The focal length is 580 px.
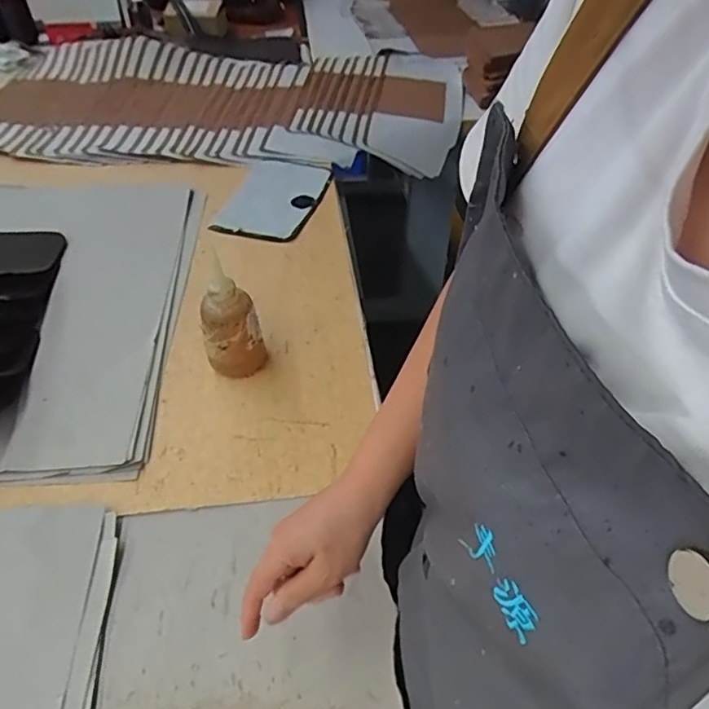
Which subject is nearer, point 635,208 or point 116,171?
point 635,208

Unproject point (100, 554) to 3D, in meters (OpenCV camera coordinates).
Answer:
(-0.225, 0.177, 0.515)

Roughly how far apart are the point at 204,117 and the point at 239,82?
0.171 m

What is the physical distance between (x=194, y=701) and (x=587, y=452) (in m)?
0.415

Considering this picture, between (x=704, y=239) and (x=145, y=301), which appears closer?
(x=704, y=239)

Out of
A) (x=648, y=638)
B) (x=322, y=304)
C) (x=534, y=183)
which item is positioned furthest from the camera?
(x=322, y=304)

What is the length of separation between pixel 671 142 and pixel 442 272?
1368 mm

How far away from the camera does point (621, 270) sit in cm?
18.4

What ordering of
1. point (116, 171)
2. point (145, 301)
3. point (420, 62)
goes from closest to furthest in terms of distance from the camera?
point (145, 301) → point (116, 171) → point (420, 62)

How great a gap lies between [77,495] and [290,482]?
0.203 metres

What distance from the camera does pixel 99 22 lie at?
1.125 metres

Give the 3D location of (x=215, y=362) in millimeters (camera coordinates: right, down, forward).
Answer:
(-157, 9, 656)

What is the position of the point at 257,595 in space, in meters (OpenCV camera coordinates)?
(-0.068, 0.171, 0.411)

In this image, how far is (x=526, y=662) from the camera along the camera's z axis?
178 millimetres

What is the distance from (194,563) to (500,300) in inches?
16.77

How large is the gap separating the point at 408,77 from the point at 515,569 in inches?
46.92

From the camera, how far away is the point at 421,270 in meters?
1.501

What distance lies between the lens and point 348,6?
1.468 meters

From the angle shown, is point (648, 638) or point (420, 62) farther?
point (420, 62)

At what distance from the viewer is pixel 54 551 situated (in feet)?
1.698

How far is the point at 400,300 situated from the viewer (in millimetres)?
1494

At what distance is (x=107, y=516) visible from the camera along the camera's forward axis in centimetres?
53.6

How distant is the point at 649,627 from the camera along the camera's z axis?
0.456ft
